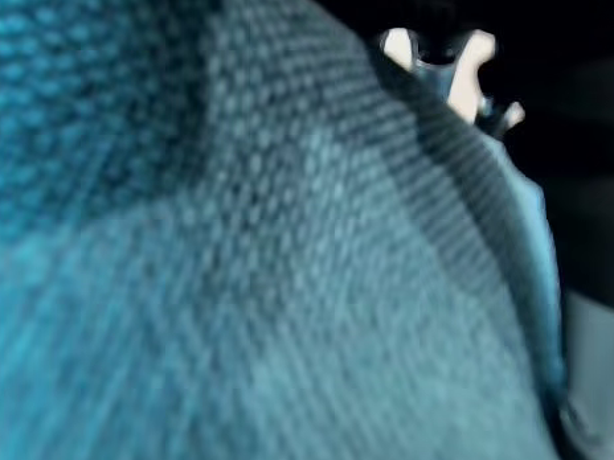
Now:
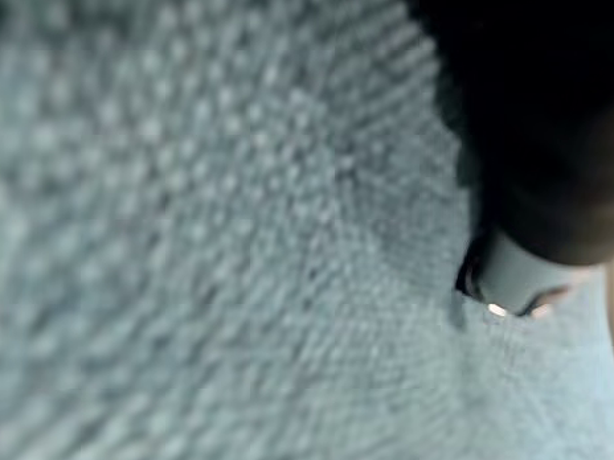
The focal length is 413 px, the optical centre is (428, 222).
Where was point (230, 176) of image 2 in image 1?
moved
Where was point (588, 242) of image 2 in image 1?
on the gripper
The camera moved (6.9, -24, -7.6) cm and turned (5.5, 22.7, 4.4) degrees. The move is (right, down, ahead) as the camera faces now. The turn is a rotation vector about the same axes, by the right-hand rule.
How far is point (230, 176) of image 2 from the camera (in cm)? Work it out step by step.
Same point in image 1: it moved, so can't triangulate
Depth ≈ 5.5 cm
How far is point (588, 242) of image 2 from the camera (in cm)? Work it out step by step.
Same point in image 1: it moves with the camera, so can't triangulate
Depth ≈ 7.1 cm
